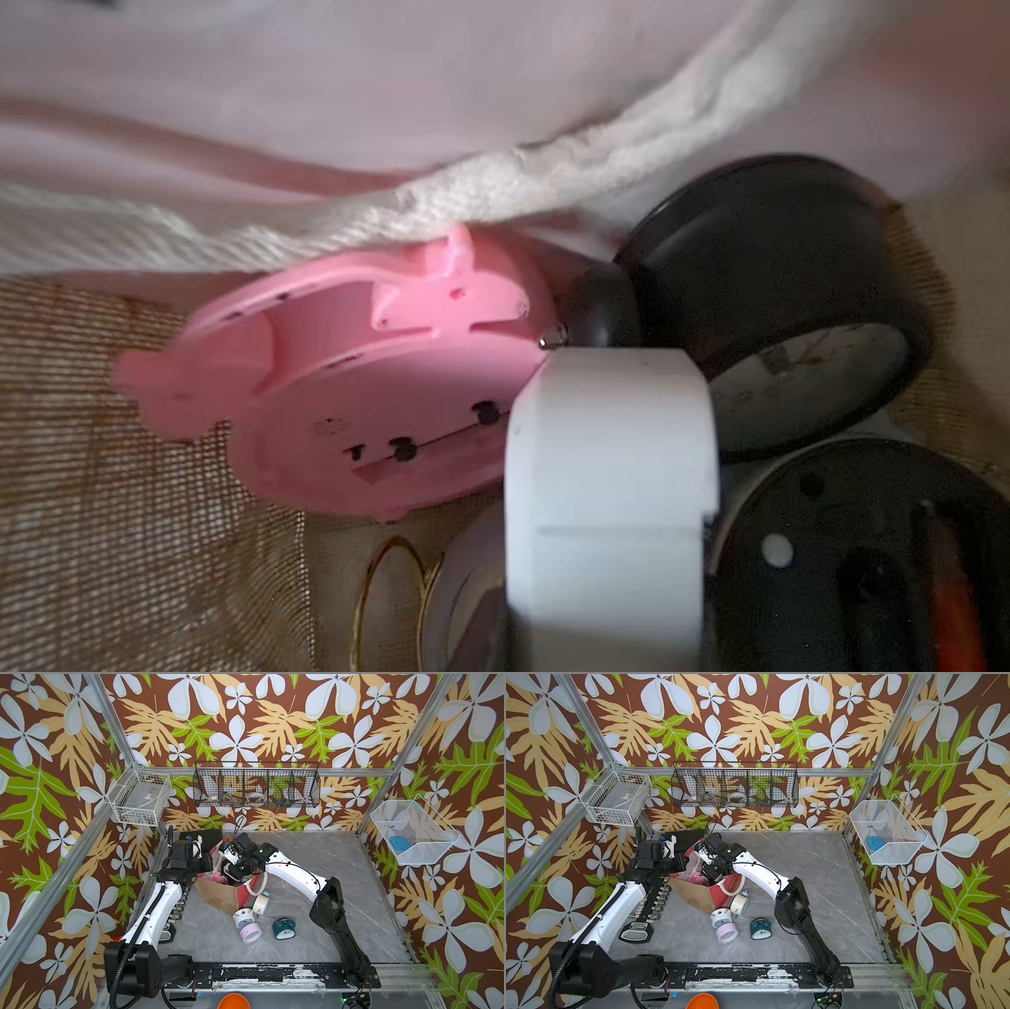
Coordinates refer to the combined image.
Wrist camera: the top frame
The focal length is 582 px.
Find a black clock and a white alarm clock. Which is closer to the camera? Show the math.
Black clock: pixel (783, 314), depth ≈ 13.8 cm
White alarm clock: pixel (607, 554), depth ≈ 7.7 cm
Compare the depths: 7.7 < 13.8
Closer: white alarm clock
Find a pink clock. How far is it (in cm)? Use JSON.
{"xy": [361, 393], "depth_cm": 14.9}
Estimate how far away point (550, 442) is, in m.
0.079
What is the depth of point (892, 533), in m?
0.141
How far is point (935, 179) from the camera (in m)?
0.160
